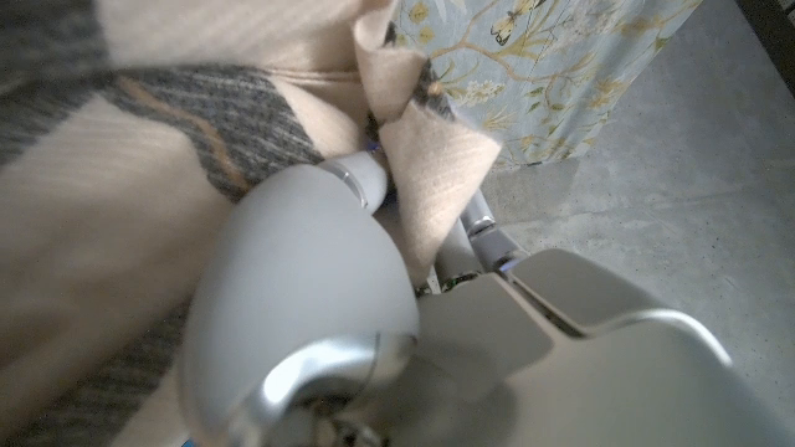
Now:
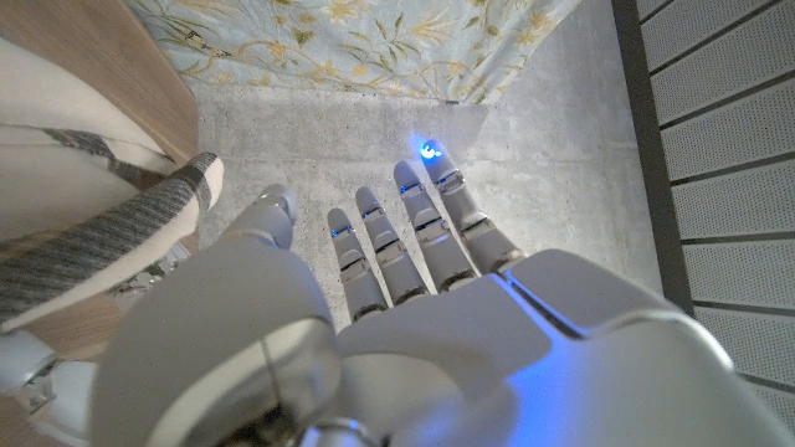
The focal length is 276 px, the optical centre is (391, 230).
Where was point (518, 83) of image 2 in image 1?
[613, 125]
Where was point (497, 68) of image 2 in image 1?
[575, 129]
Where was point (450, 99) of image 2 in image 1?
[531, 162]
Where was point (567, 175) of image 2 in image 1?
[705, 214]
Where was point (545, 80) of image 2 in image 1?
[650, 112]
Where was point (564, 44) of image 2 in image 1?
[670, 67]
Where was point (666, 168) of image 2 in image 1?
out of view
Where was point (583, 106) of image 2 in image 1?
[714, 127]
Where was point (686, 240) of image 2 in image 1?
out of view
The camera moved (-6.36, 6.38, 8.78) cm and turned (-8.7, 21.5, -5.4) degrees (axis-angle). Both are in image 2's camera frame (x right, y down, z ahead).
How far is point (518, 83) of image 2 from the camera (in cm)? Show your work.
In image 1: (613, 125)
Lens distortion: small, but non-square pixels can throw off triangulation
Estimated depth: about 99.7 cm
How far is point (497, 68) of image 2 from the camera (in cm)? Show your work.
In image 1: (575, 129)
Lens distortion: small, but non-square pixels can throw off triangulation
Estimated depth: about 74.3 cm
